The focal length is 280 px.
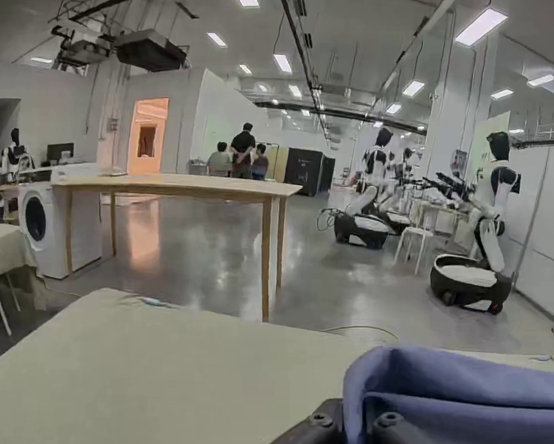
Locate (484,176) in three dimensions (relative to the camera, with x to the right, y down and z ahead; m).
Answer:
(1.627, -0.454, 1.827)

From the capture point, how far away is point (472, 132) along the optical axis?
14.656 ft

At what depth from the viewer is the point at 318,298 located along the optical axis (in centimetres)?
198.1

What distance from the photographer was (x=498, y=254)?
5.879ft

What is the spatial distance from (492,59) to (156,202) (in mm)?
7455

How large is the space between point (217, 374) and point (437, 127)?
5.800 metres

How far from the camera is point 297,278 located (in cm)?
233.2

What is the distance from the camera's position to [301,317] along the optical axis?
170.9 centimetres

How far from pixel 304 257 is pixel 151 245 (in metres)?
1.707

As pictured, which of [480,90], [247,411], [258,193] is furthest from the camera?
[480,90]

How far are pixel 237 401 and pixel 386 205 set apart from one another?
14.861 ft

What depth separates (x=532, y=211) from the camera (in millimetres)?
2210

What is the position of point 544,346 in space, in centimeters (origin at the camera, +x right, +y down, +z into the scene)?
(198.4, 86.7, 125.0)

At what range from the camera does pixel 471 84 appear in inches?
171.38

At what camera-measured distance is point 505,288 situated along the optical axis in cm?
168.3

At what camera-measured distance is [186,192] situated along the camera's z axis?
4.955 feet

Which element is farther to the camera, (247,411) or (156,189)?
(156,189)

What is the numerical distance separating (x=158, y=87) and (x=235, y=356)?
7532 millimetres

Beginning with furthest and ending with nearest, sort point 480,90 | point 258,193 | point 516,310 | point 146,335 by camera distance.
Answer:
point 480,90 → point 516,310 → point 258,193 → point 146,335

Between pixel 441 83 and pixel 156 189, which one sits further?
pixel 441 83

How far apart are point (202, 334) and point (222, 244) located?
8.303 feet

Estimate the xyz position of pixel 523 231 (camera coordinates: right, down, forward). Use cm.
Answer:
(275.6, -3.7, 231.1)

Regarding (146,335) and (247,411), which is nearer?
(247,411)
